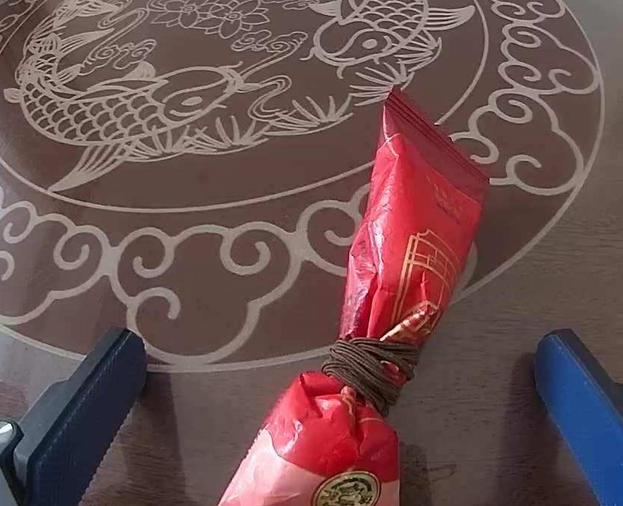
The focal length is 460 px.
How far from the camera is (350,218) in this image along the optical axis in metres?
0.137

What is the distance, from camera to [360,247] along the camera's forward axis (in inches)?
4.29

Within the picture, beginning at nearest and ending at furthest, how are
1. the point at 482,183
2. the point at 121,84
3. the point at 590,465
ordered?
the point at 590,465 < the point at 482,183 < the point at 121,84

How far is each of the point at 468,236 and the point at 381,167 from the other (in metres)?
0.027

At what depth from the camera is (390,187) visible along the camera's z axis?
0.350 feet

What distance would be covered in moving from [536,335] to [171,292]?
103 mm

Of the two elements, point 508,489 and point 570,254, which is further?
point 570,254

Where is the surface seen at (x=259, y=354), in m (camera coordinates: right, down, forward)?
(-0.014, 0.027, 0.118)

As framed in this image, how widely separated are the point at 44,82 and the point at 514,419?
0.228 metres

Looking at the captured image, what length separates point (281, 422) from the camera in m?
0.088

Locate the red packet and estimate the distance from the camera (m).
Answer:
(374, 362), 0.095 m

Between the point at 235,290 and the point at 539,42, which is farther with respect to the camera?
the point at 539,42

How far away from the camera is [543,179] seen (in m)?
0.140

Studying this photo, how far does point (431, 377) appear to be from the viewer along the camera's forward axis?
0.113 metres

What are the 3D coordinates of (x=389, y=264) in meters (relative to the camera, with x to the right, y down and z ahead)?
(0.017, 0.003, 0.099)

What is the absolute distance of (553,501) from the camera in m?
0.093

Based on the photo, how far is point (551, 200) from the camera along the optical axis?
0.136 meters
